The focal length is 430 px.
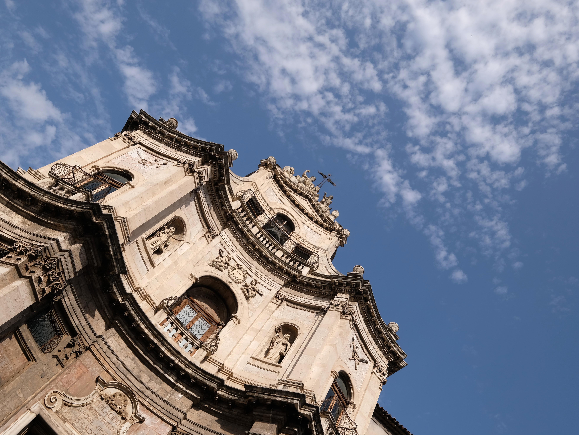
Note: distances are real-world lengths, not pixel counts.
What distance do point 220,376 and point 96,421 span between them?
512 cm

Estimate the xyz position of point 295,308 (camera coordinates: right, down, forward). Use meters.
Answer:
(0.34, 4.79, 22.87)

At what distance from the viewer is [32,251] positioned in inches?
507

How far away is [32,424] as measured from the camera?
1308cm

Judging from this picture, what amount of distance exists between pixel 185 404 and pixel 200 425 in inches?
35.8

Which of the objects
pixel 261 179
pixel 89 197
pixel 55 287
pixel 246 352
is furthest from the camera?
pixel 261 179

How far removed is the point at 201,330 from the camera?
2018cm

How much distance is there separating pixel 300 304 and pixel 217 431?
8.56m

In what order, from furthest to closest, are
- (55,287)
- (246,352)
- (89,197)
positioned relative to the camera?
1. (246,352)
2. (89,197)
3. (55,287)

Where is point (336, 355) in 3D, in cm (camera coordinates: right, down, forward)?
(214, 629, 1957)

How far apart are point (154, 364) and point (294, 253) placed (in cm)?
1291

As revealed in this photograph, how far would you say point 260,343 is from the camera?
20.4m

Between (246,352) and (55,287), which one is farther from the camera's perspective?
(246,352)

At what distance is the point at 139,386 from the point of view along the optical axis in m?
15.3

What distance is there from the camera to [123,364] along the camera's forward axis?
15252mm

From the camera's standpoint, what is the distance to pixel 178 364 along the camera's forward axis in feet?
52.1

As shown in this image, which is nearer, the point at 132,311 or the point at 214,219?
the point at 132,311

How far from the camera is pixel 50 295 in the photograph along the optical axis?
13509 mm

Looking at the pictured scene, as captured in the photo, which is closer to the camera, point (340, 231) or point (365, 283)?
point (365, 283)

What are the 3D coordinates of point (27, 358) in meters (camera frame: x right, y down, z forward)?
(-8.01, 4.32, 13.46)

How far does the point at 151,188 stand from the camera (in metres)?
18.7

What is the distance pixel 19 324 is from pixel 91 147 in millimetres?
9604

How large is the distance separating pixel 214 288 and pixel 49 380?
921 cm
